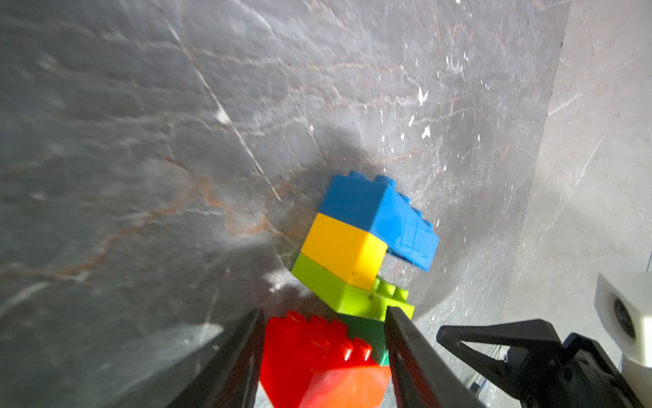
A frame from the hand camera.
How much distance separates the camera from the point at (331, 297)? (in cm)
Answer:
8.4 centimetres.
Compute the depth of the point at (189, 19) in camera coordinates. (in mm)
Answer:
63 millimetres.
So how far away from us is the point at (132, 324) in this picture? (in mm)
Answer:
67 millimetres.
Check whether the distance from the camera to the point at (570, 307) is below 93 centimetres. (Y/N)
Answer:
Y.
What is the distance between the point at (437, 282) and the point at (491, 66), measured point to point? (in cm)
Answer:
20.2 centimetres.
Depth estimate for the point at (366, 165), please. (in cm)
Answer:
12.3 centimetres.
